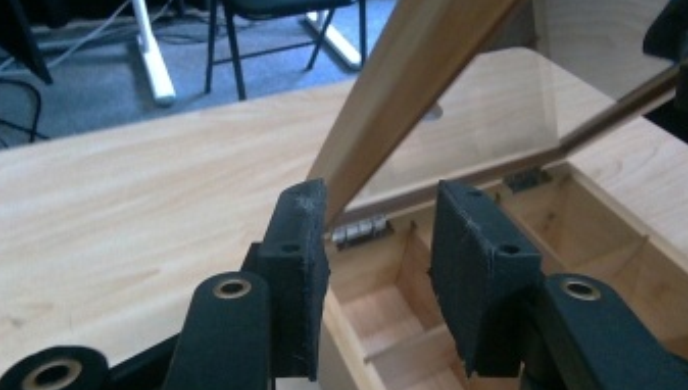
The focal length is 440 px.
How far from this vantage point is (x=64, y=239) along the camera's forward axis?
0.341 meters

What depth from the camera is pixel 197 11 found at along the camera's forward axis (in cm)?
201.7

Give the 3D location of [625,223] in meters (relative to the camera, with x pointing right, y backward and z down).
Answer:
(0.189, -0.298, 0.019)

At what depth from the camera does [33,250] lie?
0.332 metres

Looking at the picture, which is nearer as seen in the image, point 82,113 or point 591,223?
point 591,223

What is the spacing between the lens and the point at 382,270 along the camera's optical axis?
0.994 feet

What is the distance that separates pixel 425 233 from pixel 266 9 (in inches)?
40.53

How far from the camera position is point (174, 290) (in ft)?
1.037

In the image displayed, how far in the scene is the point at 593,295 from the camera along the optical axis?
68 millimetres

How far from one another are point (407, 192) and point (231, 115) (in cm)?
26.8

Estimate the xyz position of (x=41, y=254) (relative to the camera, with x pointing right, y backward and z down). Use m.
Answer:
(-0.228, -0.329, 0.045)

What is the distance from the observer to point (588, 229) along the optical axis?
0.323 m

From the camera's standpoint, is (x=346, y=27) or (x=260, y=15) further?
(x=346, y=27)

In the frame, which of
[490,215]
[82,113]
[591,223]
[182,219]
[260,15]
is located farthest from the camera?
[82,113]

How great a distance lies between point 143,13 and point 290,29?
0.634 metres

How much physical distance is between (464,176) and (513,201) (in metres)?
0.047

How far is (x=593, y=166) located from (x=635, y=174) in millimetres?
43

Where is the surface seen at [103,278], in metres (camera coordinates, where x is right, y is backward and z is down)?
(-0.176, -0.319, 0.061)

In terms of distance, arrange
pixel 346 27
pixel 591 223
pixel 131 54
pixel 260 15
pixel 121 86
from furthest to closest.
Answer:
pixel 346 27 → pixel 131 54 → pixel 121 86 → pixel 260 15 → pixel 591 223

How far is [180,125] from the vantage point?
0.460 meters

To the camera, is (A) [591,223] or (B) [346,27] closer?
(A) [591,223]

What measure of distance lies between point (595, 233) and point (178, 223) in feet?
1.049

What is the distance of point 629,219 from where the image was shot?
0.298m
